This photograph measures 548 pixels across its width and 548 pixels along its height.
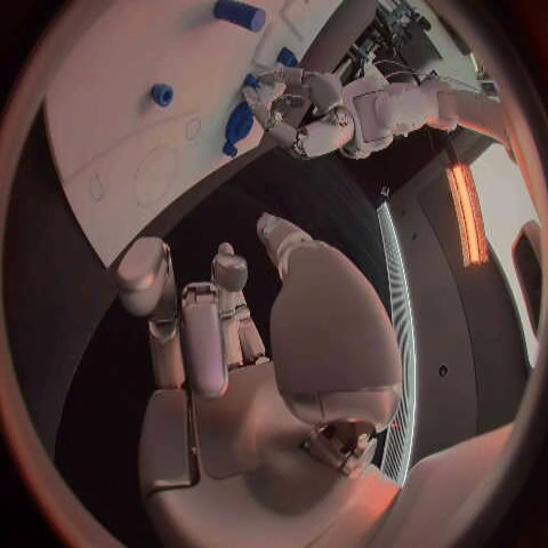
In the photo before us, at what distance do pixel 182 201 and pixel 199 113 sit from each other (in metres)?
0.14

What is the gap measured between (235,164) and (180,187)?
21.3cm

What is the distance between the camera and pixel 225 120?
0.17m

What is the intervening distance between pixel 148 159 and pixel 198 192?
172 mm

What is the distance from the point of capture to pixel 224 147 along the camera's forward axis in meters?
0.22

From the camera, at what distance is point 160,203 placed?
166 millimetres

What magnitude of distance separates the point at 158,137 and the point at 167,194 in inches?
3.01

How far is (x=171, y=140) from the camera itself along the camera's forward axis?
4.76 inches

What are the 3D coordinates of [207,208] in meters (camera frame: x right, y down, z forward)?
(-0.138, -0.115, 0.312)

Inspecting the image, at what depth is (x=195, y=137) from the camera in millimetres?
151

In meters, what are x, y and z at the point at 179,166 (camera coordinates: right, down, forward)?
(-0.115, -0.110, 0.159)

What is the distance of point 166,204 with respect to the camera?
0.18 meters

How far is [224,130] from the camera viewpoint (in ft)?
0.63

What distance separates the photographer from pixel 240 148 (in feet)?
0.94

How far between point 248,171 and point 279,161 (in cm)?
18.5

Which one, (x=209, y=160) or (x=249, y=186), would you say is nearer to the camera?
(x=209, y=160)

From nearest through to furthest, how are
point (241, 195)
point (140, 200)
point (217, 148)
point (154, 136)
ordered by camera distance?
point (154, 136) → point (140, 200) → point (217, 148) → point (241, 195)

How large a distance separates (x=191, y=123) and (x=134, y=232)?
125 mm

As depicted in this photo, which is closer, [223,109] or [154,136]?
[154,136]

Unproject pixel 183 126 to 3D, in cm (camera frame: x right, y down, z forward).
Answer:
(-9.3, -12.7, 12.1)

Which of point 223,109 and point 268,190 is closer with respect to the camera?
point 223,109

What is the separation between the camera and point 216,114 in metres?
0.15

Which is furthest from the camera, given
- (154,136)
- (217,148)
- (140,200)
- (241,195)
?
(241,195)
